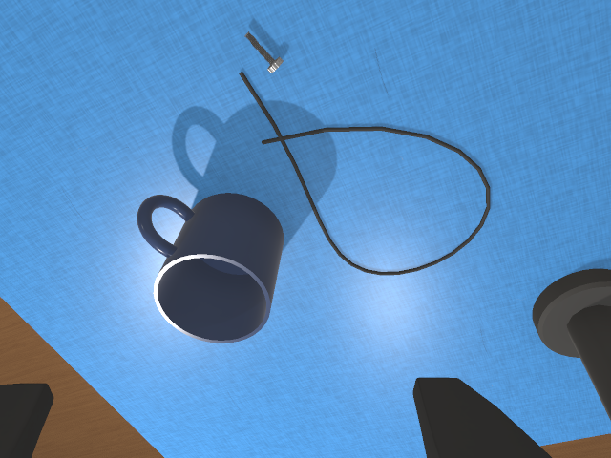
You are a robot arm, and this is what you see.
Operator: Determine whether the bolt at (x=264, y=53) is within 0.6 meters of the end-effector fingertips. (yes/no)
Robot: Yes
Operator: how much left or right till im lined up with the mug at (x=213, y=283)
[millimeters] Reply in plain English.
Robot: Seen from the wrist camera, the mug at (x=213, y=283) is offset from the fingertips by 58 millimeters to the left.
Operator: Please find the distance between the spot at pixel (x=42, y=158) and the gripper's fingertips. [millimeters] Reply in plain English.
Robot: Measured at the fingertips, my distance to the spot at pixel (x=42, y=158) is 370 millimeters.
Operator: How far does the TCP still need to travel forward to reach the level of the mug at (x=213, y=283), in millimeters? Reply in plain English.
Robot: In the pointing direction, the distance still to close between the jaws and the mug at (x=213, y=283) is 255 millimeters.
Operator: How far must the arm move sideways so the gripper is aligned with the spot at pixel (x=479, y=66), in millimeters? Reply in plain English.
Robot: The off-center distance of the spot at pixel (x=479, y=66) from the gripper centerline is 140 millimeters to the right.
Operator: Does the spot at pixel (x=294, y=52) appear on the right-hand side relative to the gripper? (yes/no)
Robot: Yes
